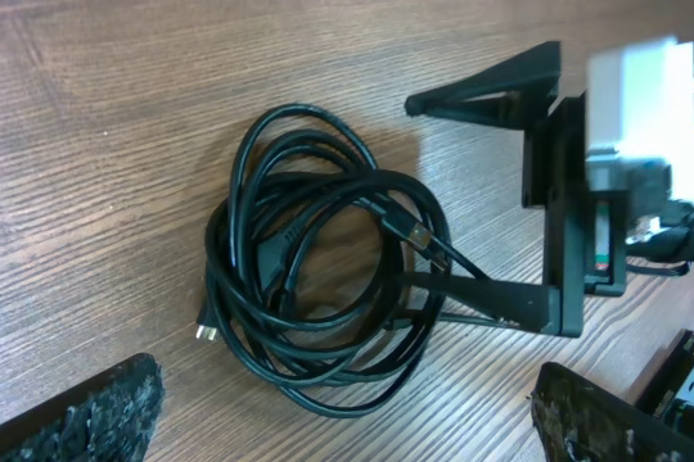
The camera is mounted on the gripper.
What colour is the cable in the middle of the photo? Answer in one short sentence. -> The cable is black.
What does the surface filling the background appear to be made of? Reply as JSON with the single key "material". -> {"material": "wood"}
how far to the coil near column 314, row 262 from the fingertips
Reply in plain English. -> Distance from the fingertips to the coil near column 314, row 262: 14.4 cm.
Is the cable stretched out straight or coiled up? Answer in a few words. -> Loosely coiled up
